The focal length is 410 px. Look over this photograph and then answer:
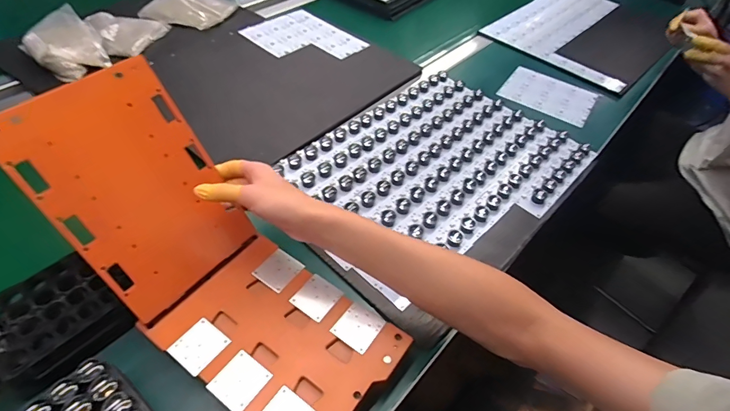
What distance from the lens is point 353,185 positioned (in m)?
0.635

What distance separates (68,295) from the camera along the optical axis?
450 millimetres

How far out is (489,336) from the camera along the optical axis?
41.6 cm

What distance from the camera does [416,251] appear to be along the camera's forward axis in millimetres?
426

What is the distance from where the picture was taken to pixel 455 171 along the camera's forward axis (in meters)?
0.666

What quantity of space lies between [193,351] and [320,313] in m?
0.135

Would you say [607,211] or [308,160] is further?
[607,211]

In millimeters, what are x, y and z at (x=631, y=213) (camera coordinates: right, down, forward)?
(692, 21, 1078)

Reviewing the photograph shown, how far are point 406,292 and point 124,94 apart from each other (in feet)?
1.150

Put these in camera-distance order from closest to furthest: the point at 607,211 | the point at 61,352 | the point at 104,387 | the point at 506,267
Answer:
the point at 104,387 < the point at 61,352 < the point at 506,267 < the point at 607,211

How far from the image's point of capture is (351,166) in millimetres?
663

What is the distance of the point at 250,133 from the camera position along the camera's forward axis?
2.241ft

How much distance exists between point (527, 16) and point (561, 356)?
940 mm

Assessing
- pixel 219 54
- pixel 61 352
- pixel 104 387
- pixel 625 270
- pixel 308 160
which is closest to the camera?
pixel 104 387

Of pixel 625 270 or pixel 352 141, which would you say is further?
pixel 625 270

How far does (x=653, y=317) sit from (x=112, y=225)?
171.8cm

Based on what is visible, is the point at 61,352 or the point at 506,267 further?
the point at 506,267

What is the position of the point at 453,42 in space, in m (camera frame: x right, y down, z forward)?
(0.214, -0.395, 1.005)

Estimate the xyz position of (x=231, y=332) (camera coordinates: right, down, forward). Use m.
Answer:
(-0.143, 0.137, 0.445)

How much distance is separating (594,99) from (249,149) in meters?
0.703

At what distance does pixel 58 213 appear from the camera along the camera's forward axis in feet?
1.251

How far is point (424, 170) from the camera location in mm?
667

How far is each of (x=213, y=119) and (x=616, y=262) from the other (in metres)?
1.311
